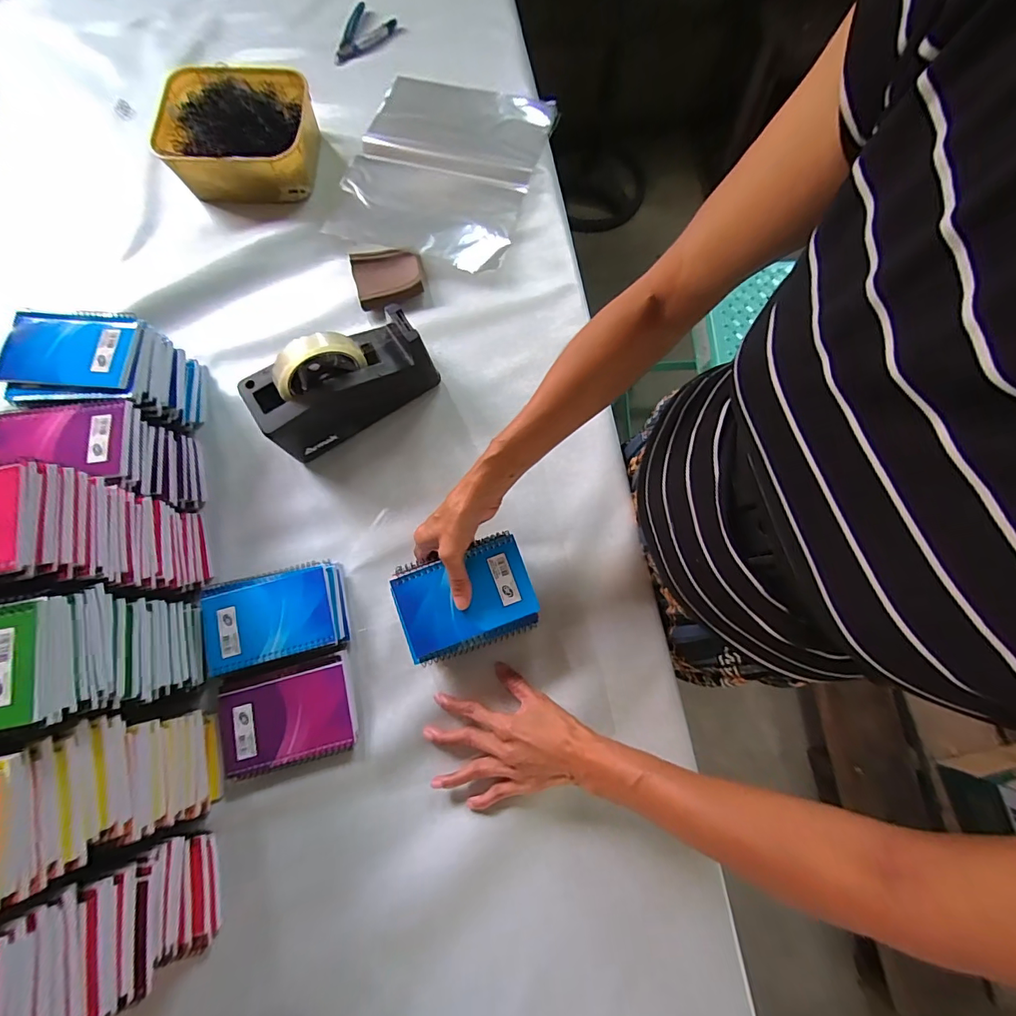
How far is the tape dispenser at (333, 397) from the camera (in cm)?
50.9
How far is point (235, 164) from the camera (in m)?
0.573
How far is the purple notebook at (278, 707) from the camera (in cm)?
46.6
